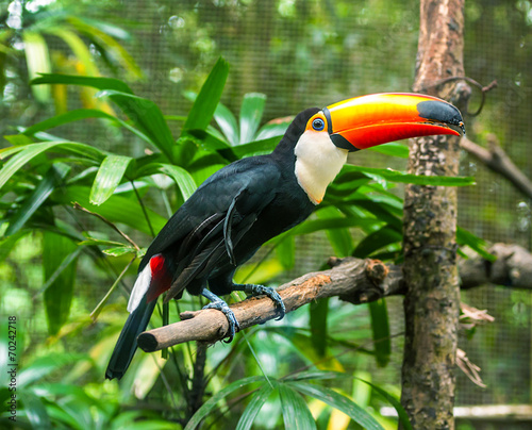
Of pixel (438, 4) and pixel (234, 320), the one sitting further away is pixel (438, 4).
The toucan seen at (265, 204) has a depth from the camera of 84.8 centimeters.
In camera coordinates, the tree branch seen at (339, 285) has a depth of 88.9 centimeters.
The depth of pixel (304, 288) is 83.8 centimeters.
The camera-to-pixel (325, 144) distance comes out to 88.5 centimeters.
